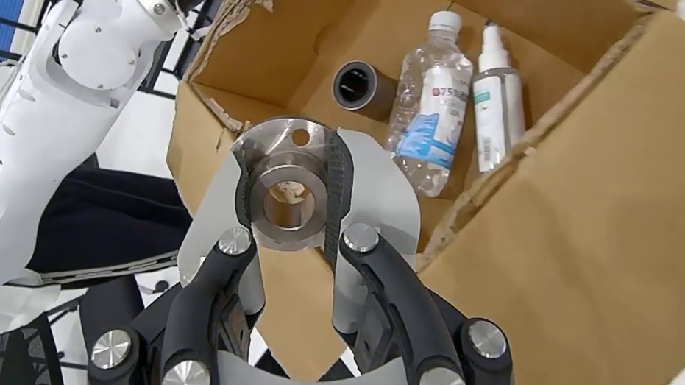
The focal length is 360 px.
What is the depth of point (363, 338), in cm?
9.0
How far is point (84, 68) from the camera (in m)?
0.370
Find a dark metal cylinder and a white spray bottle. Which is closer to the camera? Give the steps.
Dark metal cylinder: at (358, 87), depth ≈ 37.3 cm
White spray bottle: at (499, 98), depth ≈ 30.1 cm
Comparison: 30.1 < 37.3
Answer: white spray bottle
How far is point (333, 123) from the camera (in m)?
0.447
